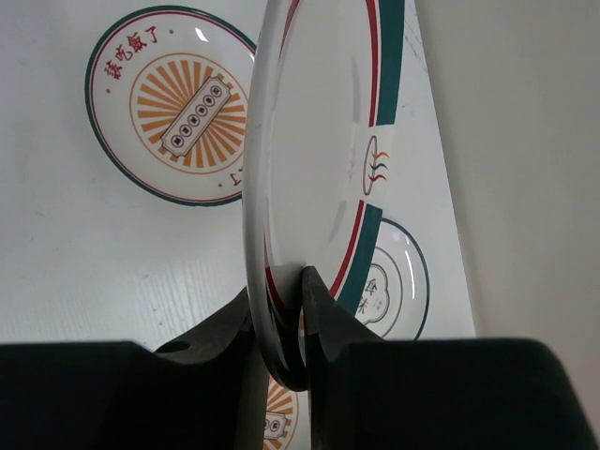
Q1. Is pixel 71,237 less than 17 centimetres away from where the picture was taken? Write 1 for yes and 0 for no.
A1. 0

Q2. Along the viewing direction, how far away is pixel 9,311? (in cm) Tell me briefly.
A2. Looks like 26.9 centimetres.

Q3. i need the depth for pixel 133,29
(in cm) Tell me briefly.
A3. The depth is 31.3 centimetres.

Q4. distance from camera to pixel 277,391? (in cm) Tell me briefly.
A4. 37.2 centimetres or so.

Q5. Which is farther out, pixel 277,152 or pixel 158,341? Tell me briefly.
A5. Pixel 158,341, I'd say.

